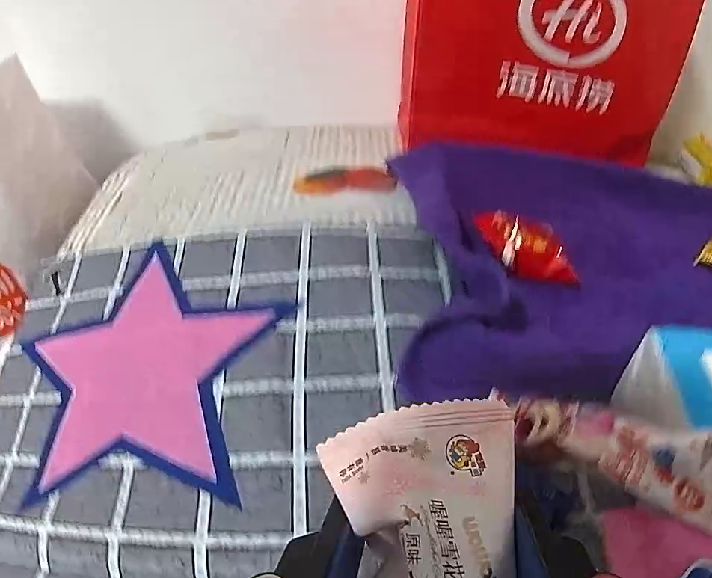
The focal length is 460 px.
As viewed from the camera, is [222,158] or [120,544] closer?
[120,544]

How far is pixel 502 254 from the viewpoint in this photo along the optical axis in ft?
0.832

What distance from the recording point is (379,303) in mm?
260

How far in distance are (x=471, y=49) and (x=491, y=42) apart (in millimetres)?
16

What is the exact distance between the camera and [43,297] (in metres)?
0.278

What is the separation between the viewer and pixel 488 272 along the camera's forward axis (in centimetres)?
21.6

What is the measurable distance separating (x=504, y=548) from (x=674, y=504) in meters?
0.085

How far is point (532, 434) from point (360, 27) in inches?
15.55

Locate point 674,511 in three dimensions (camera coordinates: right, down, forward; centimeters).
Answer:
(11.0, 7.4, 11.7)

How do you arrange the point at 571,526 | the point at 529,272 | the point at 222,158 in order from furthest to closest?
the point at 222,158 → the point at 529,272 → the point at 571,526

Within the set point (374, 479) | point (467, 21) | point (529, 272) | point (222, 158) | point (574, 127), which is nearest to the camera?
point (374, 479)

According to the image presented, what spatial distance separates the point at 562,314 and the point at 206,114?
396mm

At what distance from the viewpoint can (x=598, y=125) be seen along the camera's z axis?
339 mm

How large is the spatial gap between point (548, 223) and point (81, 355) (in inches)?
12.89

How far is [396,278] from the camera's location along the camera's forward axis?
0.276 meters

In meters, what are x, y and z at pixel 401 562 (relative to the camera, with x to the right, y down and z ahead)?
(0.009, 0.061, 0.089)

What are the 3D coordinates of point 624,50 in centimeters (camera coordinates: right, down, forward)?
(19.7, -20.4, 28.6)

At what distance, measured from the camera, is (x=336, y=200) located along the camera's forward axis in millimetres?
350

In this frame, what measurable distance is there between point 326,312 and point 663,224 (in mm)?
292

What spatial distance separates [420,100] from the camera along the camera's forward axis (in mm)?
344

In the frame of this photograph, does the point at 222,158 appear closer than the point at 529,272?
No

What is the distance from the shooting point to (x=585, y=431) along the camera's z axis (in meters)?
0.154

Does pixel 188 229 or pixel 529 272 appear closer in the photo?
pixel 529 272
